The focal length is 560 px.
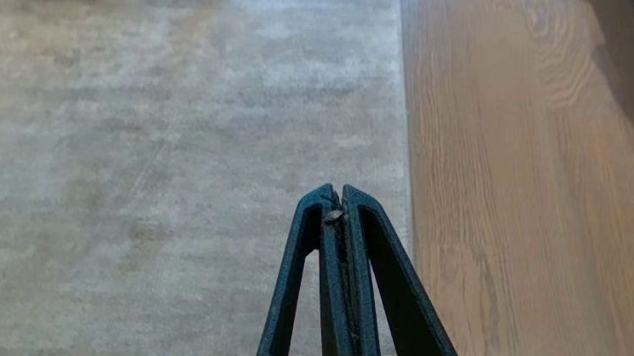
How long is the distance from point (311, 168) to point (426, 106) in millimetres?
273

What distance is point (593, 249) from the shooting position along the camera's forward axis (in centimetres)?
87.7

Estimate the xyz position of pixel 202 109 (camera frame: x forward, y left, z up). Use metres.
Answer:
(1.075, 0.226, 0.131)

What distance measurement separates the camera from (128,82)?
112.6 cm

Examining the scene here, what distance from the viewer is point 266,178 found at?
96.3 centimetres

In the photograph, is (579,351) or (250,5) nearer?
(579,351)

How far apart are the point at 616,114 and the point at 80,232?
1000 mm

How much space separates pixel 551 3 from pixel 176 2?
861mm

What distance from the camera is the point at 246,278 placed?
0.833 metres

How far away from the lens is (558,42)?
1.217m

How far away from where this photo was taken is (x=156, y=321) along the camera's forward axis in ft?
2.578

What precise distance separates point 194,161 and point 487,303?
1.810 ft

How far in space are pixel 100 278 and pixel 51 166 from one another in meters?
0.271

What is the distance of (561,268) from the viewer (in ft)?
2.802

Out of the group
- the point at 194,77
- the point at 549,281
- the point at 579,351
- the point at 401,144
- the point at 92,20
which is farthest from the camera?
the point at 92,20

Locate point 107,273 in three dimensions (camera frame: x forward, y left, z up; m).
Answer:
(0.837, 0.332, -0.152)

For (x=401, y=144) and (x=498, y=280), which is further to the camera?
(x=401, y=144)

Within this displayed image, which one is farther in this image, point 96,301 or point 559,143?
point 559,143

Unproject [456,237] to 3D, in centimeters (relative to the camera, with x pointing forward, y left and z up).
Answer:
(89.2, -22.3, -9.8)

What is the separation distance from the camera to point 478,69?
1.159 m

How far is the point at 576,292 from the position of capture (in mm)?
826

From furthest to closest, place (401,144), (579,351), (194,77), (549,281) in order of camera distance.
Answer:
1. (194,77)
2. (401,144)
3. (549,281)
4. (579,351)

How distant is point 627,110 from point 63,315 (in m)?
1.069
